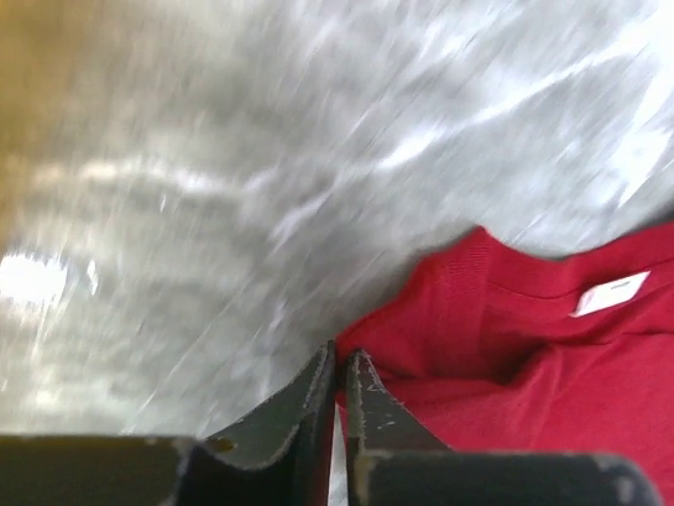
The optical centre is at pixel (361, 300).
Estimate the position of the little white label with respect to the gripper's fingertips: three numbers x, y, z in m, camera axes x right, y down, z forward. (0.112, -0.020, 0.055)
